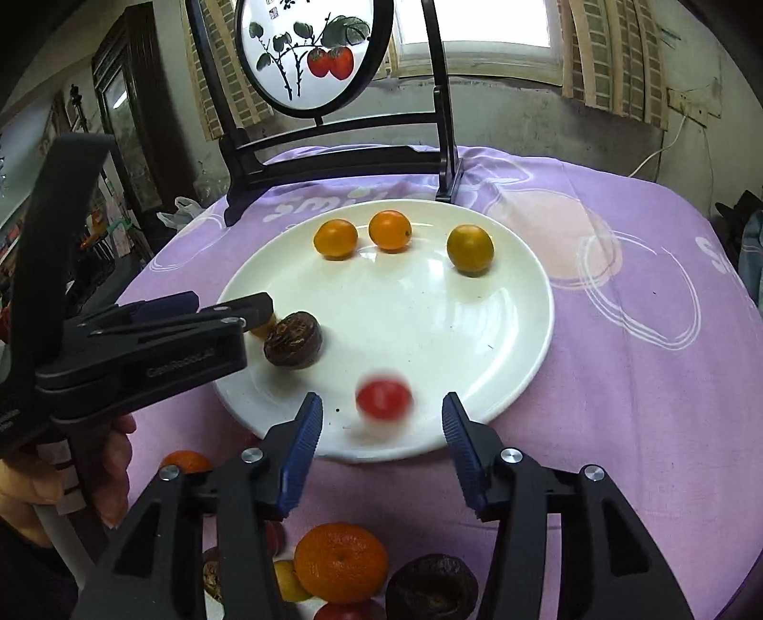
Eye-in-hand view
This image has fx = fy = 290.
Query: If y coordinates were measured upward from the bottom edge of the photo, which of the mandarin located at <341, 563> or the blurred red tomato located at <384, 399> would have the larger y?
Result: The blurred red tomato
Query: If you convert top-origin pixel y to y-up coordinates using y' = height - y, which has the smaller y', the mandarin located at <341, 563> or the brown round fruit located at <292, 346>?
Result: The mandarin
